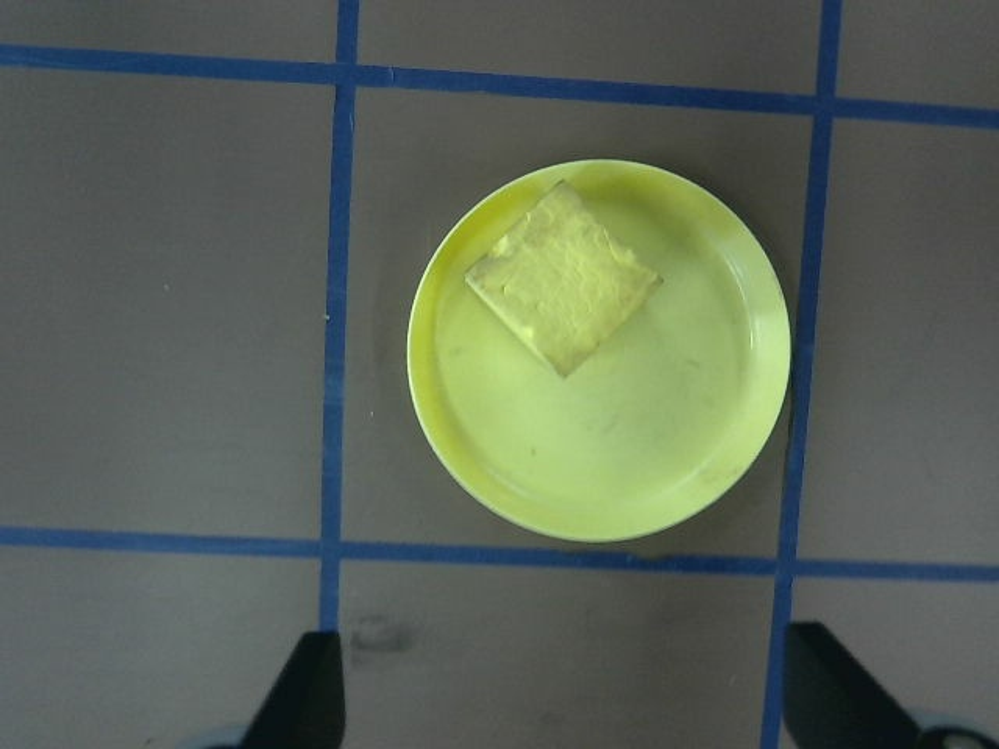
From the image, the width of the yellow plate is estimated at 18.4 cm.
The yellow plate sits 36.2 cm from the camera.
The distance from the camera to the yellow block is 33.2 cm.
